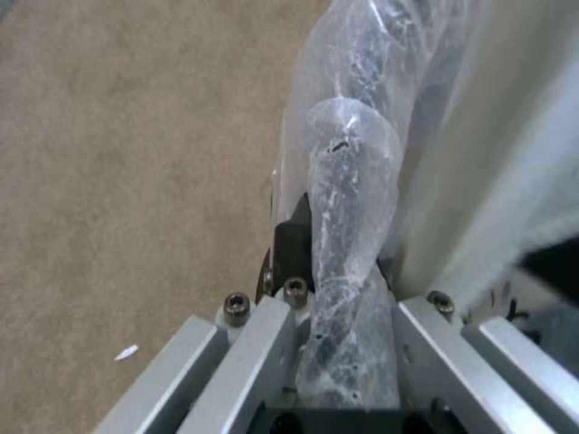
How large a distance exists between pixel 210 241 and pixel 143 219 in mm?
111

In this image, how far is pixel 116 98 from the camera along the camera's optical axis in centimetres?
55.6

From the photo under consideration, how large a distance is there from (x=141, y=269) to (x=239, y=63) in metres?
0.396

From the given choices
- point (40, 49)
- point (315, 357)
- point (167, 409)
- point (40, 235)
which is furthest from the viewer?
point (40, 49)

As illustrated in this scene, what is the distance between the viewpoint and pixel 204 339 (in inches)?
3.09

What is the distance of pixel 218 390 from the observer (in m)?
0.065

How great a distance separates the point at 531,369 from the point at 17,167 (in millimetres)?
651

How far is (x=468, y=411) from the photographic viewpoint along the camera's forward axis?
0.208ft

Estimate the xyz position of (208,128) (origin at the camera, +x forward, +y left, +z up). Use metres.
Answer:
(0.559, 0.156, 0.129)

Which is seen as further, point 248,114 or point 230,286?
point 248,114

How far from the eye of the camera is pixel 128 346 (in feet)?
1.275

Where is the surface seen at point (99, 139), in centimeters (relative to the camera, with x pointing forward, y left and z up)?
(51.2, 34.1, 10.4)

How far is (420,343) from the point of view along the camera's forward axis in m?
0.079

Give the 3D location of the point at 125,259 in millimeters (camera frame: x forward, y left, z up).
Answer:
(434, 249, -48)

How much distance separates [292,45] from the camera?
69.5 centimetres

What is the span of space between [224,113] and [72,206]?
0.942ft

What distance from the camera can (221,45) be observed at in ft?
2.169

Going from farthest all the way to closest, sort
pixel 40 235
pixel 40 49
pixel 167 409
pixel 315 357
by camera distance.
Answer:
pixel 40 49
pixel 40 235
pixel 315 357
pixel 167 409

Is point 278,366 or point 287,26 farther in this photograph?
point 287,26

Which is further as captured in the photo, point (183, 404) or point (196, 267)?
point (196, 267)

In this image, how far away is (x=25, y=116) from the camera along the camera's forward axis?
0.513 m

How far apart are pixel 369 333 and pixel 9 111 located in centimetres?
69.9

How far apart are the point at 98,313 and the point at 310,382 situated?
41.9cm
